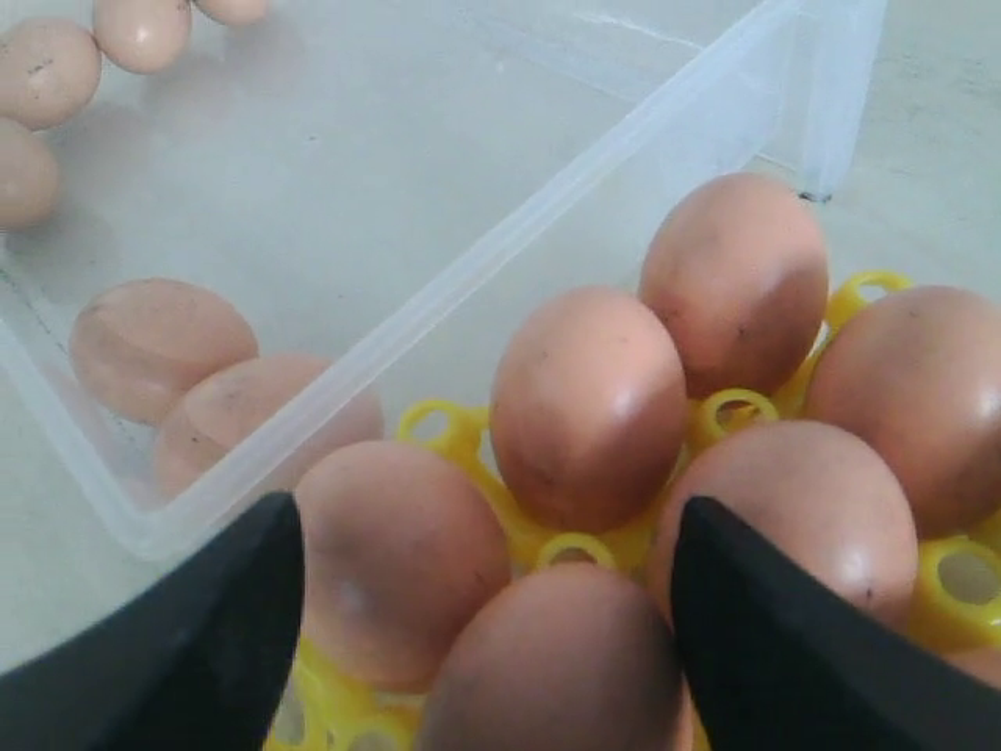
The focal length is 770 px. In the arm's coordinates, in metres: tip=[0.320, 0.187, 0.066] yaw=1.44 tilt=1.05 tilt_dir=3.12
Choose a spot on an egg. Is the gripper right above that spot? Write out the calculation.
Egg: pixel (556, 657)
Spot straight below the gripper: (513, 595)
Error right in the image ≈ 0.010 m
Error up in the image ≈ -0.019 m
Image right, in the arm's axes = (cos(yaw), sin(yaw)) = (cos(1.44), sin(1.44)) = (0.130, 0.991)
Image up, in the arm's axes = (-sin(yaw), cos(yaw)) = (-0.991, 0.130)
Move = error right * image right + error up * image up = 0.010 * (0.130, 0.991) + (-0.019) * (-0.991, 0.130) = (0.020, 0.007) m
Target = tip + move = (0.320, 0.187) + (0.020, 0.007) = (0.340, 0.194) m
Distance to move = sqrt(0.020^2 + 0.007^2) = 0.021 m
Lined up (within 0.02 m)? 0.021 >= 0.02, so no
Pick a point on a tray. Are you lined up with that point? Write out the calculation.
Tray: pixel (718, 412)
Spot straight below the gripper: (513, 595)
Error right in the image ≈ 0.043 m
Error up in the image ≈ 0.041 m
Image right, in the arm's axes = (cos(yaw), sin(yaw)) = (cos(1.44), sin(1.44)) = (0.130, 0.991)
Image up, in the arm's axes = (-sin(yaw), cos(yaw)) = (-0.991, 0.130)
Move = error right * image right + error up * image up = 0.043 * (0.130, 0.991) + 0.041 * (-0.991, 0.130) = (-0.035, 0.048) m
Target = tip + move = (0.320, 0.187) + (-0.035, 0.048) = (0.285, 0.235) m
Distance to move = sqrt((-0.035)^2 + 0.048^2) = 0.059 m
Lined up (within 0.02 m)? 0.059 >= 0.02, so no
